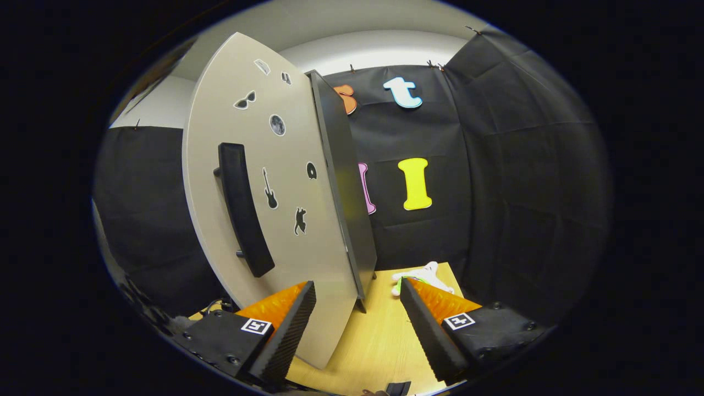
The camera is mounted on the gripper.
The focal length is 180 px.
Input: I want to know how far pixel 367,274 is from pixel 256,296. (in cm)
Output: 47.3 centimetres.
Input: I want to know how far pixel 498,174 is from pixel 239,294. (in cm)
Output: 98.3 centimetres.
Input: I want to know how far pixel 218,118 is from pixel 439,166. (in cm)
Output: 97.0 centimetres.
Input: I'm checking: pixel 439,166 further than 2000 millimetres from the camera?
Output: No.
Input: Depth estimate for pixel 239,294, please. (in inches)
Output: 5.1 inches.
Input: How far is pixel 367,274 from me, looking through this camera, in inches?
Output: 22.3 inches.
